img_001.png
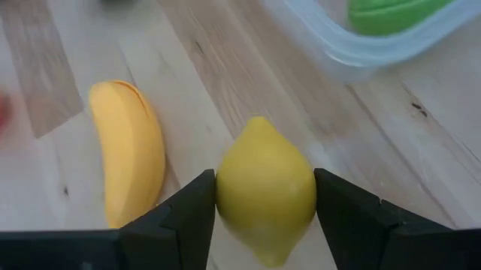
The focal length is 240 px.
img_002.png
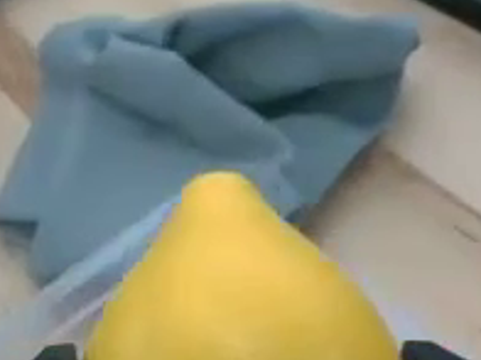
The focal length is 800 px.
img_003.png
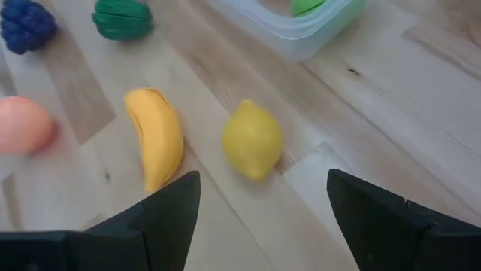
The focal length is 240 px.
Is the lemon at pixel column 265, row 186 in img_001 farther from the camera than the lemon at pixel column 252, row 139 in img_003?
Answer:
no
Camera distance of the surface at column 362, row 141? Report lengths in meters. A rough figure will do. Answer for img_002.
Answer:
0.40
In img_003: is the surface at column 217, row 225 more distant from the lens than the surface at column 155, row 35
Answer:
no
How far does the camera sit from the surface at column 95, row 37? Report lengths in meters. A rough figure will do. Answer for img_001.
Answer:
0.20
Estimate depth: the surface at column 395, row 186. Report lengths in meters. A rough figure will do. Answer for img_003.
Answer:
0.17
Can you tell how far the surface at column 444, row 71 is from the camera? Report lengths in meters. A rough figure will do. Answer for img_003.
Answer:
0.19
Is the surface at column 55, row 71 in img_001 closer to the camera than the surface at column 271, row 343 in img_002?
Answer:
no
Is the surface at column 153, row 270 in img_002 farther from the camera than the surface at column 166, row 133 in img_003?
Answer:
no
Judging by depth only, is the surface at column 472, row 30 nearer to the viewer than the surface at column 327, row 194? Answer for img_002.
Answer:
no
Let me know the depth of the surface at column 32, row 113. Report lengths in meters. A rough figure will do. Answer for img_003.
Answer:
0.23
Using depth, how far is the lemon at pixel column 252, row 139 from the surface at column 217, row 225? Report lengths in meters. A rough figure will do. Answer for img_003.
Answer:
0.07
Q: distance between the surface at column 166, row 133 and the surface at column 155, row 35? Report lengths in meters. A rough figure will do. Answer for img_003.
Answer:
0.14
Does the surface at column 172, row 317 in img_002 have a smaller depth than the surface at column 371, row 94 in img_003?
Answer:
yes
